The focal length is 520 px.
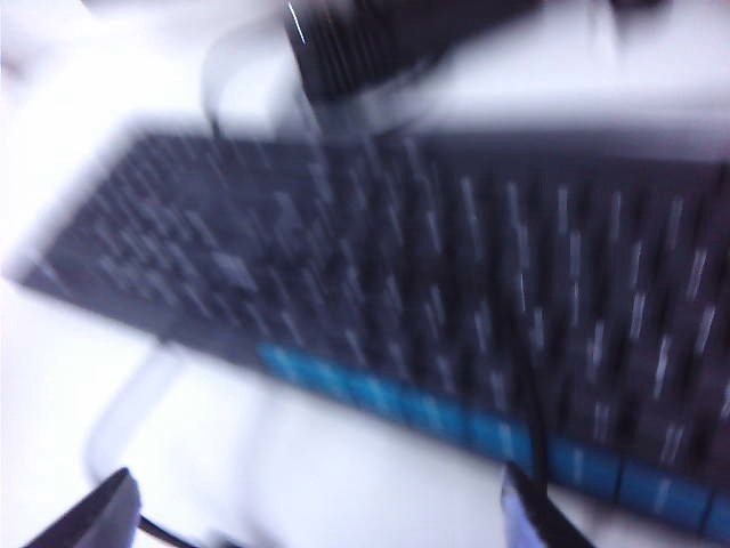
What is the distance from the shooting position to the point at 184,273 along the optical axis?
0.26 meters

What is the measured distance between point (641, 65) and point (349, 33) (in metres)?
0.17

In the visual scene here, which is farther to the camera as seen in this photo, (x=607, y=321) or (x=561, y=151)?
(x=561, y=151)

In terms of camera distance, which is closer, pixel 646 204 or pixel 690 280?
pixel 690 280

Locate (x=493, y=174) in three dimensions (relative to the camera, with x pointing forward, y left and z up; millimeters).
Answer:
(228, -54, 43)

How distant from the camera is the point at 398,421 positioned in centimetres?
19.0

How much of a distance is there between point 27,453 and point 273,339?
5.79 inches

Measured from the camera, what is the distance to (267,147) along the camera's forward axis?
29.8cm

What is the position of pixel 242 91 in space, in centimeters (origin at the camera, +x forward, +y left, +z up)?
(38.6, 9.6, 13.4)

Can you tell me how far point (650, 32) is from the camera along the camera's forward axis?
277 millimetres

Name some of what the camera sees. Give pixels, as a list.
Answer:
- thin dark cord [157,530]

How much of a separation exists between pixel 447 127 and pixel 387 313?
4.39 inches

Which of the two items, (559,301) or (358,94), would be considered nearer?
(559,301)

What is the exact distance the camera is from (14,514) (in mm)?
240

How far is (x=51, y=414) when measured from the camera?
0.27 metres

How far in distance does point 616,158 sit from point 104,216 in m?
0.28

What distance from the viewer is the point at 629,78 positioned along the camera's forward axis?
10.41 inches

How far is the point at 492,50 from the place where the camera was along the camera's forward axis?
1.027 feet
